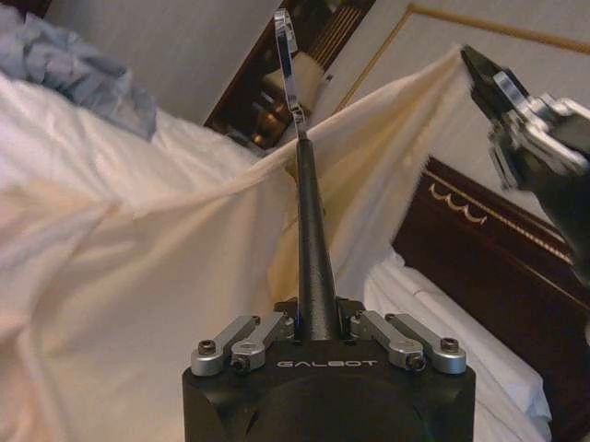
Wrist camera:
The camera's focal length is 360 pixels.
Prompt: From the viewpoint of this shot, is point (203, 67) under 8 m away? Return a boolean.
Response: true

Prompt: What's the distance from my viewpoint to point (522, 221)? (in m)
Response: 1.63 m from the camera.

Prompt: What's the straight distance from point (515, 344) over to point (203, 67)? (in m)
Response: About 3.36 m, straight-line.

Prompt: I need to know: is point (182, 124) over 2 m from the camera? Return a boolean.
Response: false

